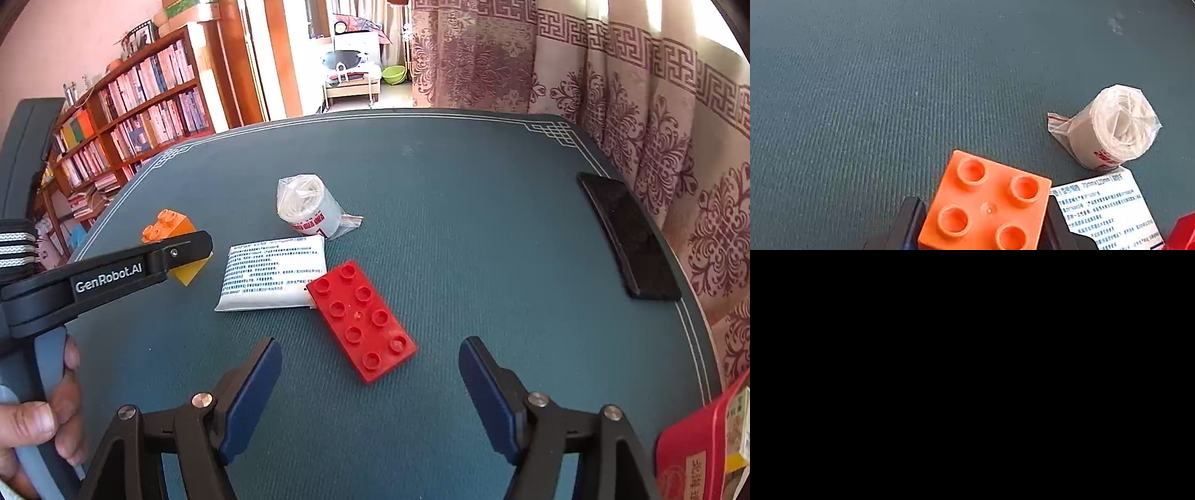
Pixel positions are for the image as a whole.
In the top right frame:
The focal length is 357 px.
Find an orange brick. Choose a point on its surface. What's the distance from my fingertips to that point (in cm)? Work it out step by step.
Where the fingertips would meet: at (976, 209), depth ≈ 13.1 cm
Orange brick: at (986, 221), depth ≈ 9.2 cm
Forward = object depth - fingertip depth = 9.2 - 13.1 = -3.9 cm
Right of the fingertips ≈ 0.3 cm
Down from the fingertips ≈ -0.7 cm
Straight-line distance = sqrt(forward^2 + right^2 + down^2) = sqrt((-3.9)^2 + 0.3^2 + (-0.7)^2) = 4.0 cm
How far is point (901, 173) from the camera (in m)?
0.170
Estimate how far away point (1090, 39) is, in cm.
27.5
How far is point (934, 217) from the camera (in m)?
0.092
